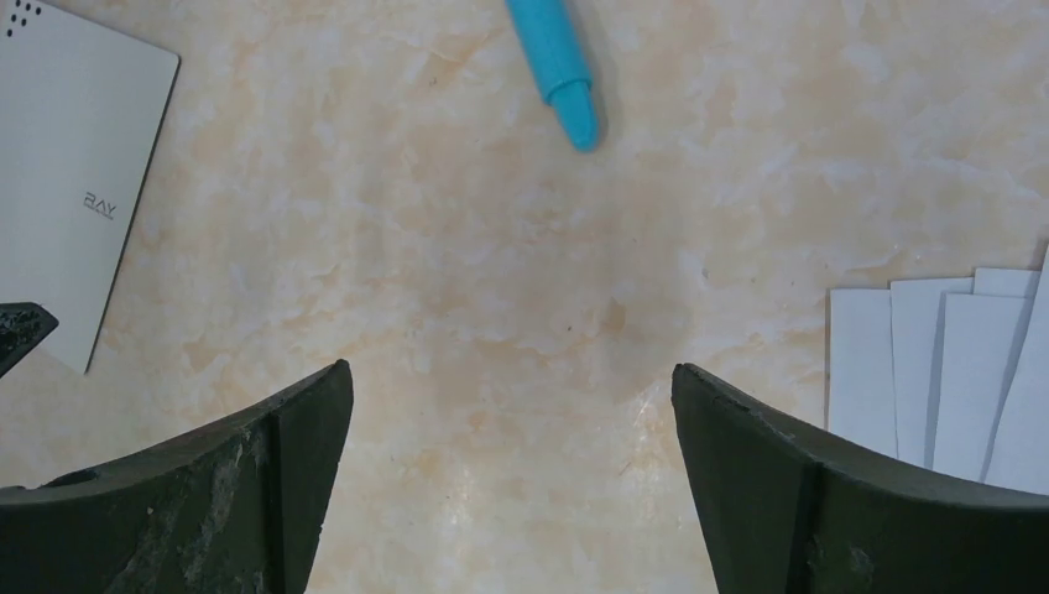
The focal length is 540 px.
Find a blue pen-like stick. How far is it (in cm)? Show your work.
Position in the image: (544, 30)
Edge pixels: (536, 80), (586, 61)
Span in the image = sqrt((586 - 536)^2 + (80 - 61)^2) = 53 px
Actual span ≈ 3.0 cm
Distance = focal length * actual span / span in the image = 540 * 3.0 / 53 = 30.6 cm
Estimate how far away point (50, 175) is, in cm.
51.4
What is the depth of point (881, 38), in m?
0.27
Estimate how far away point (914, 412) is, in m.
0.26
